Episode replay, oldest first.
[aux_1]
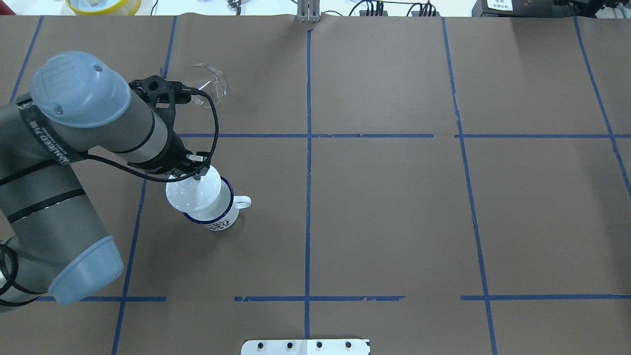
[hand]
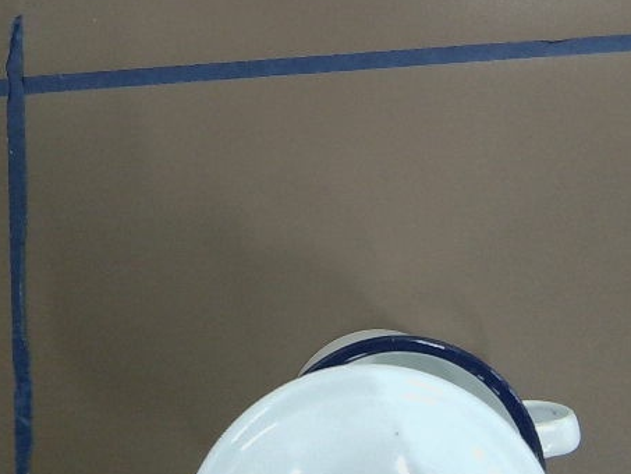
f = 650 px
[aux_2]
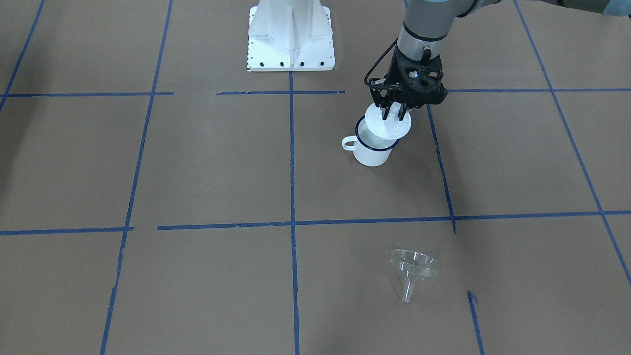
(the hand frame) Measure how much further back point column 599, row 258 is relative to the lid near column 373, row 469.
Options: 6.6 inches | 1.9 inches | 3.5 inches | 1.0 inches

6.6 inches

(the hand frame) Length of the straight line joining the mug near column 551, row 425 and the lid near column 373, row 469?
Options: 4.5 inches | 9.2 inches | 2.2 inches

4.5 inches

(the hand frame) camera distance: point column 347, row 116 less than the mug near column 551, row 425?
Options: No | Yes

No

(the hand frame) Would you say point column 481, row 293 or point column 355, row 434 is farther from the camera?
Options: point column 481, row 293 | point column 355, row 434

point column 481, row 293

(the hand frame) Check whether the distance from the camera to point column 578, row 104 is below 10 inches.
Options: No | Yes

No

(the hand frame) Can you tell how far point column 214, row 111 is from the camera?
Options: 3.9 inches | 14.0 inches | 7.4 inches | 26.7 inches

14.0 inches

